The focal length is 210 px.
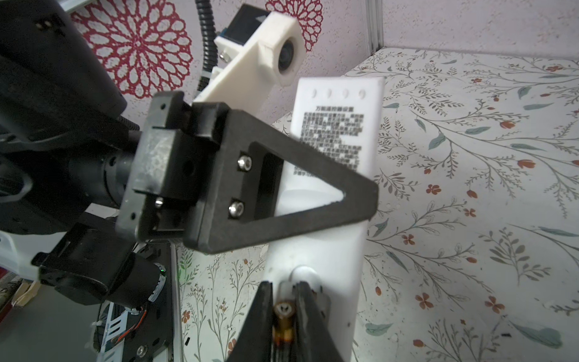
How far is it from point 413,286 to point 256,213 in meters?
0.205

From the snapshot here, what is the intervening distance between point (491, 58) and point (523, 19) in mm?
71

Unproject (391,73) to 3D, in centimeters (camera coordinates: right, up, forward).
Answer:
(24.6, 24.5, 50.3)

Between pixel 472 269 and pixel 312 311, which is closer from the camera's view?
pixel 312 311

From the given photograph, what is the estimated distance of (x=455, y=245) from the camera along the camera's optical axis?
234 millimetres

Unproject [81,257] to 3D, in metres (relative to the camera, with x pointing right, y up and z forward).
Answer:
(-0.248, -0.085, 0.245)

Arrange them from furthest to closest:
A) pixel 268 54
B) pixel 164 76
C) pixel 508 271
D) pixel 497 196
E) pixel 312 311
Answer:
pixel 164 76, pixel 497 196, pixel 508 271, pixel 268 54, pixel 312 311

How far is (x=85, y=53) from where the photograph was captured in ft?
0.361

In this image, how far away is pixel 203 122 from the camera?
97mm

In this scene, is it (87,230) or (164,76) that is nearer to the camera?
(87,230)

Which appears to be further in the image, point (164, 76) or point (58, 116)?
point (164, 76)

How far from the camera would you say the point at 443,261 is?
0.229 metres

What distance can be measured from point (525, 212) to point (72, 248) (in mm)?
512

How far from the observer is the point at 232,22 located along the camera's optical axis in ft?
0.448

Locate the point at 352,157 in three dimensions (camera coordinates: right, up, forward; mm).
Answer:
(31, 11, 104)

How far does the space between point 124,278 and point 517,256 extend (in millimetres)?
460

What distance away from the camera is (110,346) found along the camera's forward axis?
30.6 cm

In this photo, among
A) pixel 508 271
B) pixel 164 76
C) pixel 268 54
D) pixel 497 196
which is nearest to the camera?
pixel 268 54

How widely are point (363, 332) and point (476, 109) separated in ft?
1.197

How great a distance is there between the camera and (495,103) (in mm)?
335

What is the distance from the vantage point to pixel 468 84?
385 millimetres

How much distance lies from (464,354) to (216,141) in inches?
9.98

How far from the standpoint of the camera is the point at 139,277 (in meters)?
0.303
